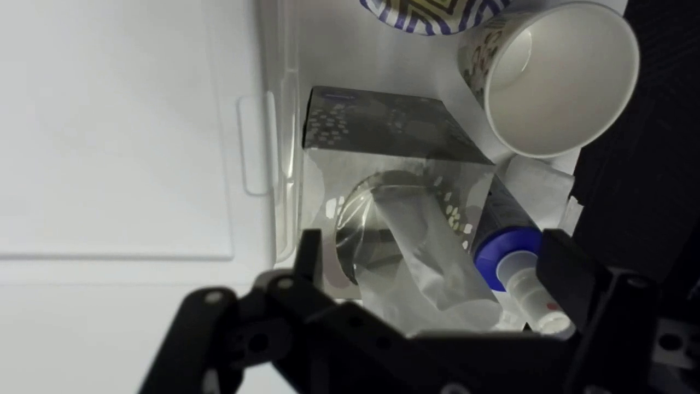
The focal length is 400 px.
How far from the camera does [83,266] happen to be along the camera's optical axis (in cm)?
25.8

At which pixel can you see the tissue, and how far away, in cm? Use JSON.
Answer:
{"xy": [426, 247], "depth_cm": 20.6}

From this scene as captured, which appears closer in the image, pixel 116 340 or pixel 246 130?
pixel 246 130

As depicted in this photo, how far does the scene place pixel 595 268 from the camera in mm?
127

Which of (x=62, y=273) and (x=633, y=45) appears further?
(x=62, y=273)

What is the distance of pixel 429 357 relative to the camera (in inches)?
3.06

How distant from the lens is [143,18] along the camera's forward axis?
190mm

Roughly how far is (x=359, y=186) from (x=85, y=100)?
0.151 m

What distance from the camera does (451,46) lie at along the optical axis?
12.29 inches

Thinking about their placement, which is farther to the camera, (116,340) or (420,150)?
(116,340)

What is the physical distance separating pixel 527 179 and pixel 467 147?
5.50 inches

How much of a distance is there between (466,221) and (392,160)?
6.4cm

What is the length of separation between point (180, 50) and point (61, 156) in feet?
0.312

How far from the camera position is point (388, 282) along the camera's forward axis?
8.80 inches

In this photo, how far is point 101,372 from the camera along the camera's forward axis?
486mm

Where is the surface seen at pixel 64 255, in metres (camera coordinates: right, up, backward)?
(-0.183, -0.036, -0.255)

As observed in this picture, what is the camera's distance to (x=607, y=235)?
139.8 cm

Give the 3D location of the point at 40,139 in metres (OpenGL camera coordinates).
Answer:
(-0.169, 0.032, -0.217)
